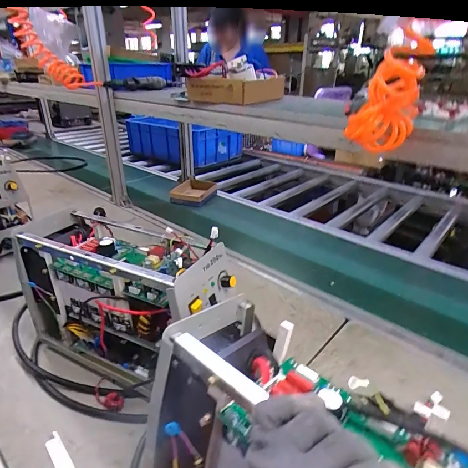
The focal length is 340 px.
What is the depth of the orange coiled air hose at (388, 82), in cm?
49.7
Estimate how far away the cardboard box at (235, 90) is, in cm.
89.2
